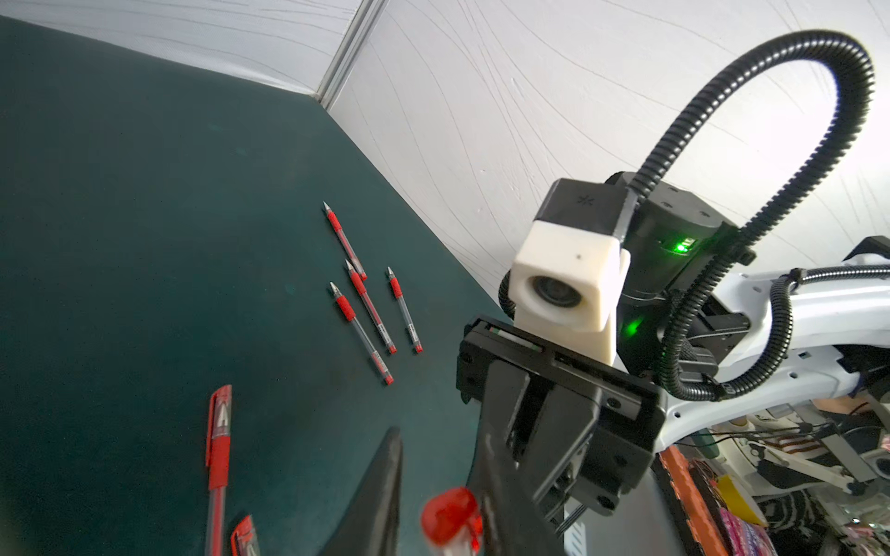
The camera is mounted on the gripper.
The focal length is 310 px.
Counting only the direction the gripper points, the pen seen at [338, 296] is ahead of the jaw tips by 25.5 centimetres.
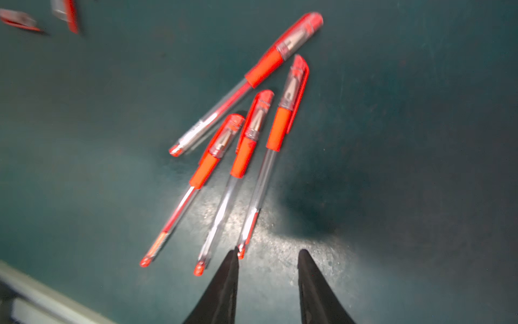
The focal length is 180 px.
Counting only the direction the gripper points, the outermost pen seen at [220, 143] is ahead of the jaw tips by 7.0 centimetres.
